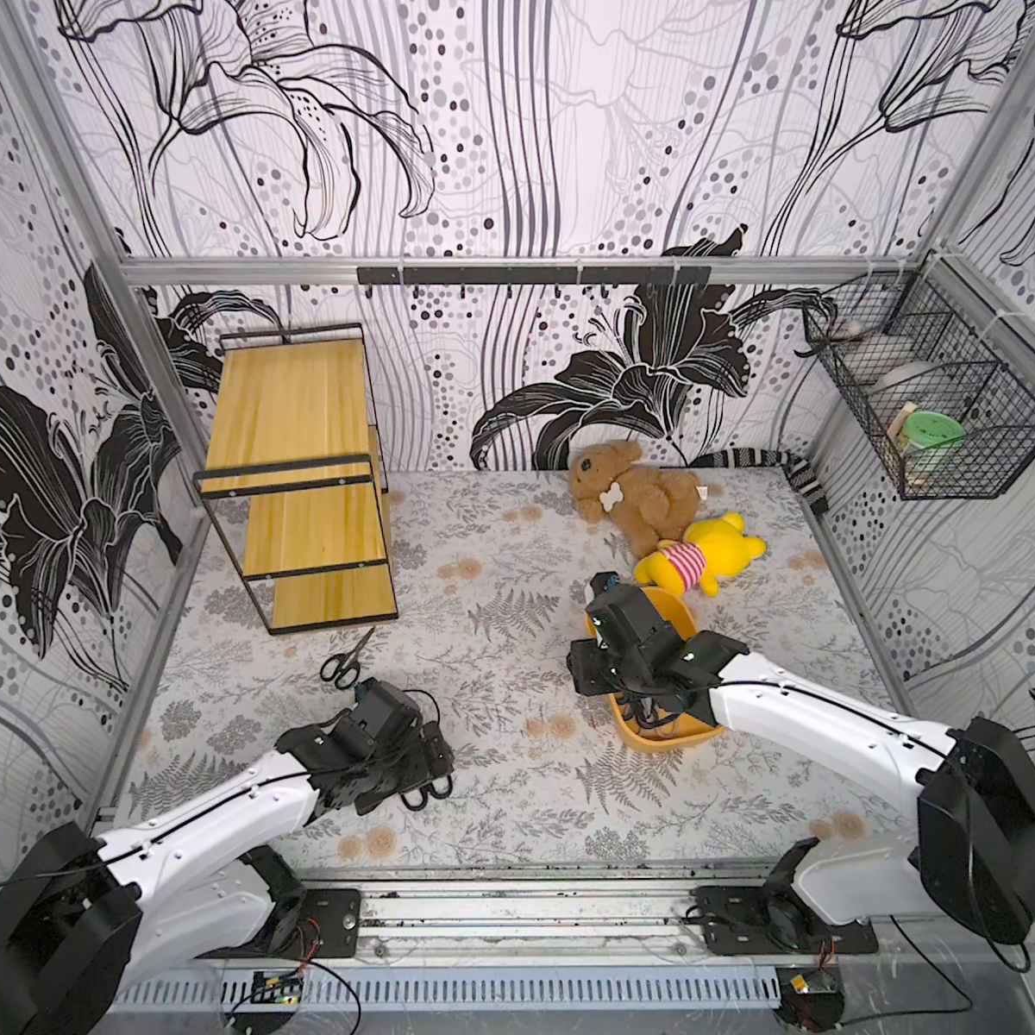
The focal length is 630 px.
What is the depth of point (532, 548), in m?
1.128
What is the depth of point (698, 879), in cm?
78.5
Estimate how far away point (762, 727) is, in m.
0.551
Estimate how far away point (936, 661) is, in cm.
93.8
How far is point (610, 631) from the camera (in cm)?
67.1
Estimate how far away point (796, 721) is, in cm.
50.9
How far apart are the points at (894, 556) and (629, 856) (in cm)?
65.7
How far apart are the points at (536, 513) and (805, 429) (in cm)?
53.8
